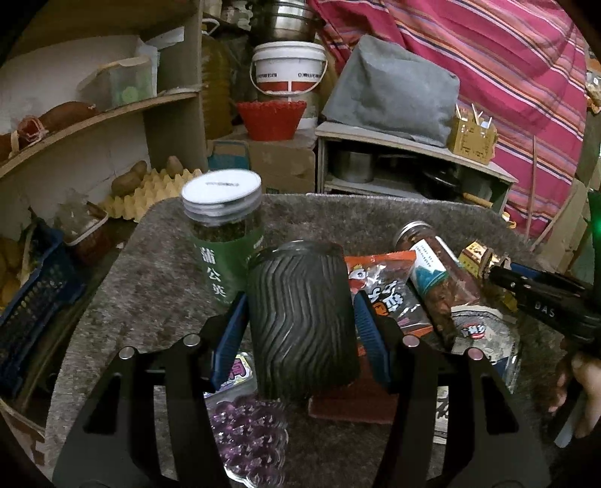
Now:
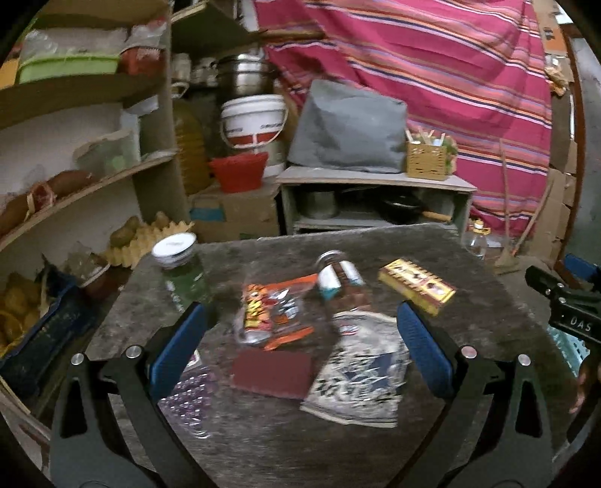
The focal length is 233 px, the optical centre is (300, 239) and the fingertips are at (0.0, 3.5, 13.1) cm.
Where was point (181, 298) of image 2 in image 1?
[222, 274]
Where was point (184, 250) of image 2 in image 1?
[244, 196]
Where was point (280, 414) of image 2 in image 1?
[382, 446]
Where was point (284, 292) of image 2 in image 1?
[375, 271]
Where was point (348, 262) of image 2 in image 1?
[440, 239]
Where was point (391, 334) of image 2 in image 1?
[508, 335]
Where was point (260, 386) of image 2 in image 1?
[354, 411]
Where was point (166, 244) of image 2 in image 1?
[210, 184]
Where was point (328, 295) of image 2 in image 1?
[430, 280]
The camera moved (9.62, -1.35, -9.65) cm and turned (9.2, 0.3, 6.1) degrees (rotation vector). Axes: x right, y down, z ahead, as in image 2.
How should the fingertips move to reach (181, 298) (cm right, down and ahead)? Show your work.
In image 1: (222, 274)
Lens distortion: too large to triangulate
Depth ≈ 25.8 cm
Right of the camera ≈ -14.9 cm
Down from the camera ≈ 7.5 cm
Offset = (right, down, depth) - fingertips = (-14.9, 7.5, 25.8) - (0.0, 3.5, 13.1) = (-14.9, 4.0, 12.7) cm
If I closed now, would that point be between the fingertips? no
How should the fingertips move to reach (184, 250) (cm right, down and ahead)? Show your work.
In image 1: (244, 196)
Lens distortion: too large to triangulate
Depth ≈ 24.3 cm
Right of the camera ≈ -13.4 cm
Down from the camera ≈ 1.3 cm
Offset = (right, down, depth) - fingertips = (-13.4, 1.3, 24.3) - (0.0, 3.5, 13.1) = (-13.4, -2.2, 11.2) cm
If I closed now, would that point be between the fingertips? no
